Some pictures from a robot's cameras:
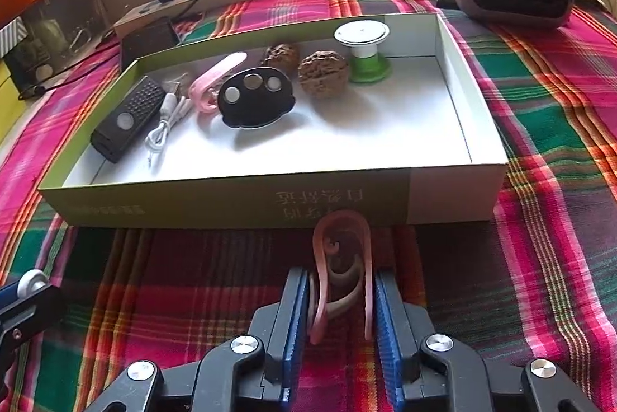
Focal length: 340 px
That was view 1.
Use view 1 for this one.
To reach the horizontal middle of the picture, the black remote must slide right.
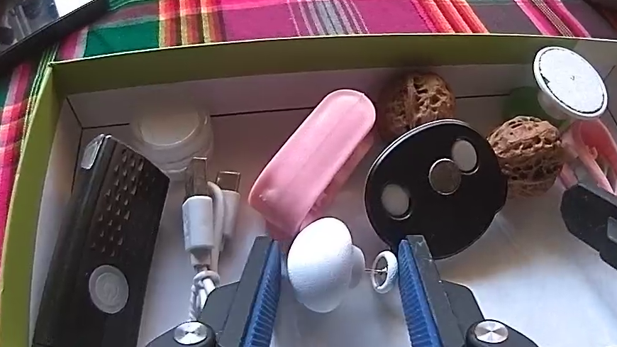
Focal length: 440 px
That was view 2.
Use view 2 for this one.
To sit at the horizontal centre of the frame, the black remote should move right.
